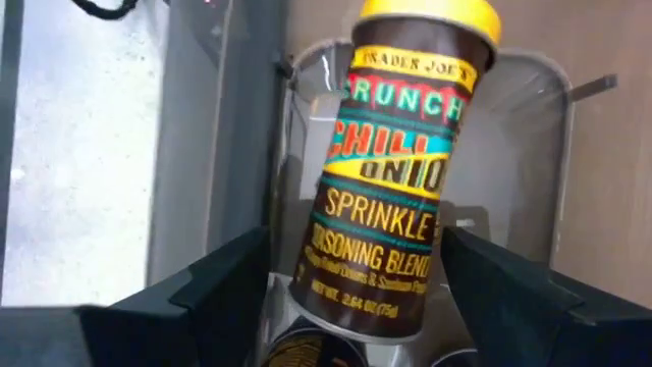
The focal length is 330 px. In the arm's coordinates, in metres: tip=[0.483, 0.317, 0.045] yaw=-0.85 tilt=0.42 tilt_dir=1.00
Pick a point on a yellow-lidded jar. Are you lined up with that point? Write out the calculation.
Yellow-lidded jar: at (392, 174)
Going straight down, the gripper lands at: (359, 244)
Error right in the image ≈ 0.010 m
Error up in the image ≈ 0.022 m
Image right, in the arm's axes = (cos(yaw), sin(yaw)) = (cos(-0.85), sin(-0.85)) = (0.660, -0.751)
Image up, in the arm's axes = (-sin(yaw), cos(yaw)) = (0.751, 0.660)
Move = error right · image right + error up · image up = 0.010 · (0.660, -0.751) + 0.022 · (0.751, 0.660) = (0.023, 0.007) m
Target = tip + move = (0.483, 0.317) + (0.023, 0.007) = (0.506, 0.324) m
Distance to move = √(0.023² + 0.007²) = 0.024 m
Lined up (within 0.02 m)? 0.024 ≥ 0.02, so no
